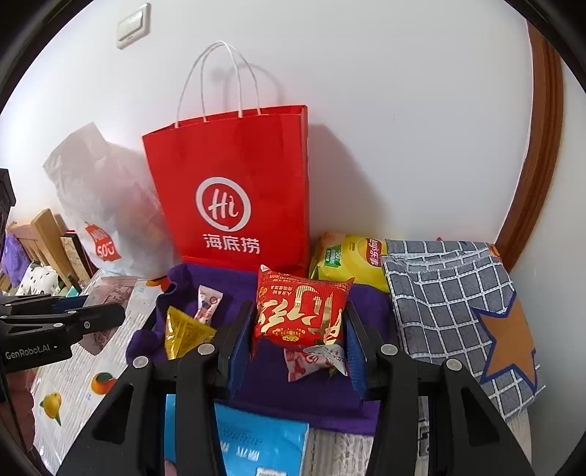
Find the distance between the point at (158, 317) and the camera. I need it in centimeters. 28.6cm
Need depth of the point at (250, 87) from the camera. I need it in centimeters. 27.6cm
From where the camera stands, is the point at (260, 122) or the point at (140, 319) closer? the point at (260, 122)
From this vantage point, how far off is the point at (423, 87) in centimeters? 23.9cm
